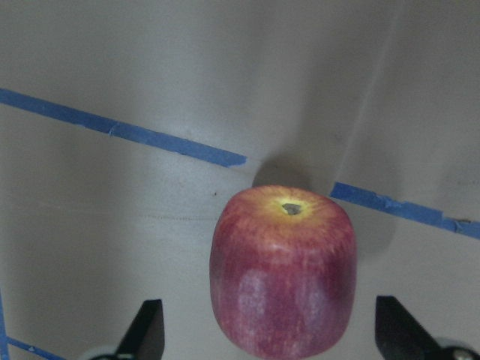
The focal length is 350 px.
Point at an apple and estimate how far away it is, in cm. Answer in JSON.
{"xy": [283, 271], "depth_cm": 14.2}
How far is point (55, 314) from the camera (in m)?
0.292
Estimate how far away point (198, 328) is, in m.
0.261
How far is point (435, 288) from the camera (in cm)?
20.5
